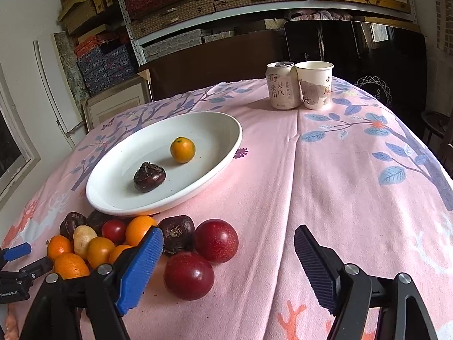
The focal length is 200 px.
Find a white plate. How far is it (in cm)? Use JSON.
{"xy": [202, 127], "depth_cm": 36.4}
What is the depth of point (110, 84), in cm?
126.5
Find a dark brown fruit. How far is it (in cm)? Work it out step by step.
Pixel: (148, 178)
Opposite edges: (139, 191), (157, 165)
Size in pixels = √((157 - 139)² + (191 - 165)²) = 32 px
Real size ≈ 4.2 cm
Distance from the camera = focal length × real size / size in pixels = 200 × 4.2 / 32 = 26.2 cm
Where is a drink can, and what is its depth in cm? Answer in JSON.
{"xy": [281, 86], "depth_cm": 34.7}
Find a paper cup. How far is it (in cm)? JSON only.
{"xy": [314, 84], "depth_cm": 31.2}
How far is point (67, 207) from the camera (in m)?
0.298
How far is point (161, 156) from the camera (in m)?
0.333
